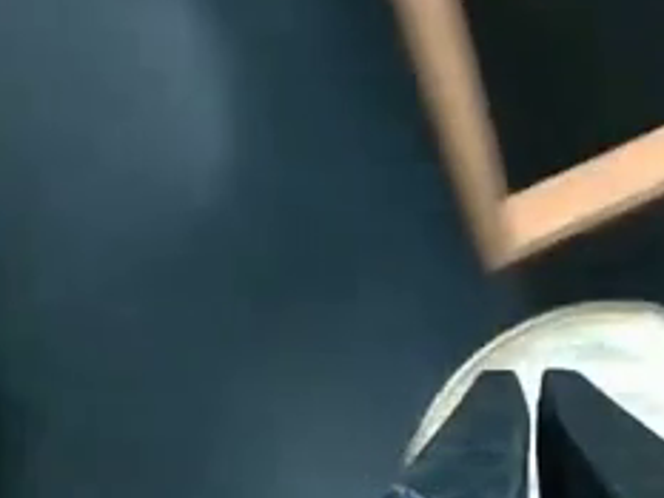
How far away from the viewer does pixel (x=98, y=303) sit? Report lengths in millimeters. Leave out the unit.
362
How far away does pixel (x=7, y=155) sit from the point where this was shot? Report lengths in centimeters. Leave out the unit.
41.6
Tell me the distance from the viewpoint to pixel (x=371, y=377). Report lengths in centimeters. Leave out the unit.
31.3
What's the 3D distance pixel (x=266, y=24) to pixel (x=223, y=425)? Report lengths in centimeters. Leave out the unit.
18.0
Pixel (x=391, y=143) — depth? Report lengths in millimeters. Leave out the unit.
357
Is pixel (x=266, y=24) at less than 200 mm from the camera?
No.
